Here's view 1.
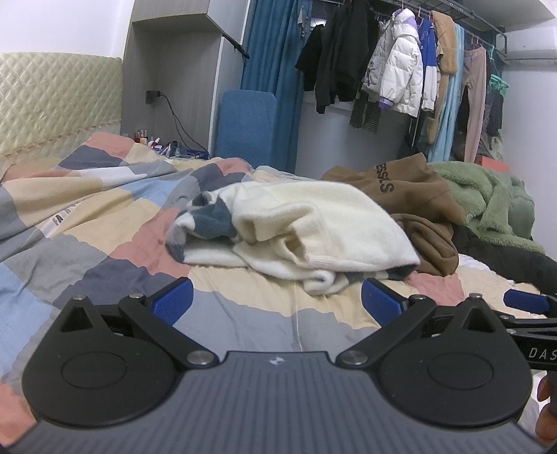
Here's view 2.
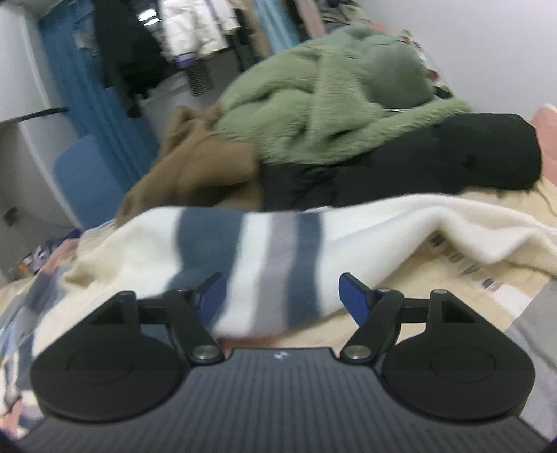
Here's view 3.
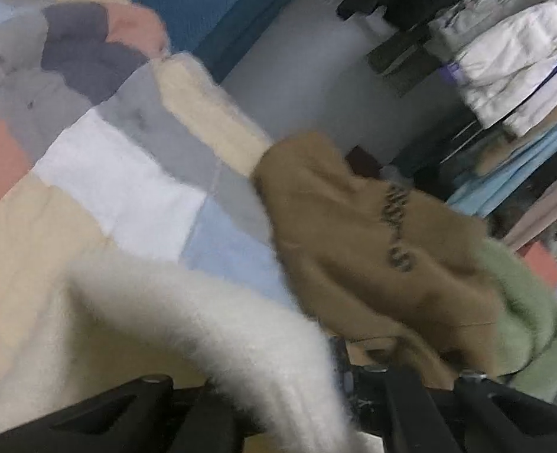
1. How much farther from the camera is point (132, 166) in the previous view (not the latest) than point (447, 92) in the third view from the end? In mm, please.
561
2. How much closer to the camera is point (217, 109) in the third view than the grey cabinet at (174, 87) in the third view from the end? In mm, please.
815
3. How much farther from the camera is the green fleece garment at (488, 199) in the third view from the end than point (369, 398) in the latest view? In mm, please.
657
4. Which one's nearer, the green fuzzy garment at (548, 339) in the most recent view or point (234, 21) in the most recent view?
green fuzzy garment at (548, 339) in the most recent view
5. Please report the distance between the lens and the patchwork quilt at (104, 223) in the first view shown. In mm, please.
503
